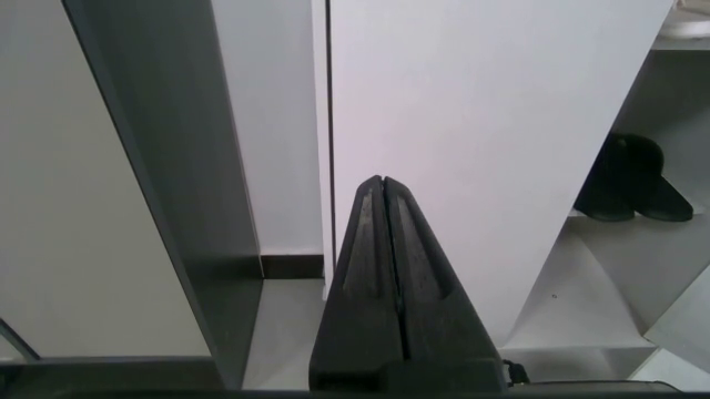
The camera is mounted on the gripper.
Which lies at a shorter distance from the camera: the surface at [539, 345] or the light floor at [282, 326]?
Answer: surface at [539, 345]
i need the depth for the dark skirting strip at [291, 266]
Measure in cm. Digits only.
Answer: 75
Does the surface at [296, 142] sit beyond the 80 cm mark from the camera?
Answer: Nope.
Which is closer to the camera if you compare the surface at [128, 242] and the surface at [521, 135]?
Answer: surface at [521, 135]
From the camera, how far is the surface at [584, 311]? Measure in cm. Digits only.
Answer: 55
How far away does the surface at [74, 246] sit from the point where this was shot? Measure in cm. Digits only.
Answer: 36
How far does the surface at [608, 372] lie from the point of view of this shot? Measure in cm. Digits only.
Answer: 58
